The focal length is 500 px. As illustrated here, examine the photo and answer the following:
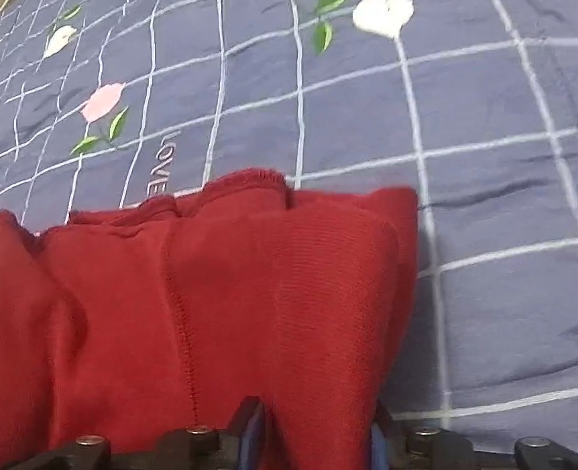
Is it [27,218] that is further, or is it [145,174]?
[27,218]

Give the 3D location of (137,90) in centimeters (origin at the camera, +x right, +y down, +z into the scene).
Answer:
(-13.0, -12.6, 40.6)

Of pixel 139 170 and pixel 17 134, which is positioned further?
pixel 17 134

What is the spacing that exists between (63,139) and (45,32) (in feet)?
0.84

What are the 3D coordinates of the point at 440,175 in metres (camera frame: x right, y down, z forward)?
(0.075, -0.031, 0.242)

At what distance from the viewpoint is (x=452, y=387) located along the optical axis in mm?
189

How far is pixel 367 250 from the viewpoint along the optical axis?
14.7 centimetres

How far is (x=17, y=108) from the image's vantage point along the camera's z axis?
51.6 centimetres

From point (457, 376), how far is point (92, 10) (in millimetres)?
561

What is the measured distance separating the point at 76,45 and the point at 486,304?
0.51m

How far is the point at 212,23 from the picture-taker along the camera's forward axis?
0.39 m

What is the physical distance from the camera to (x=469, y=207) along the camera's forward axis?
8.90 inches

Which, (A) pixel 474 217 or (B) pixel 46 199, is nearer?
(A) pixel 474 217

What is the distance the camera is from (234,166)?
0.31 m

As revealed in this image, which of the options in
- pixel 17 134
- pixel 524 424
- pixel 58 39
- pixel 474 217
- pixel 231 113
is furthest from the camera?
pixel 58 39

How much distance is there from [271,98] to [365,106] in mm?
73

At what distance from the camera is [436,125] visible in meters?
0.26

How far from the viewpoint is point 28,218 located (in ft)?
1.35

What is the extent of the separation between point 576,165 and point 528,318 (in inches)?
3.18

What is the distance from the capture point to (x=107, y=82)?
0.44 meters

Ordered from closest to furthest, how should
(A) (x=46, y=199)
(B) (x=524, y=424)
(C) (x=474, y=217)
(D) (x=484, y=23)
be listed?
1. (B) (x=524, y=424)
2. (C) (x=474, y=217)
3. (D) (x=484, y=23)
4. (A) (x=46, y=199)

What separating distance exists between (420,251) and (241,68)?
20.8cm

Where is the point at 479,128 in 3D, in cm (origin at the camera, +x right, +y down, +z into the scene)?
(9.8, -5.7, 24.3)
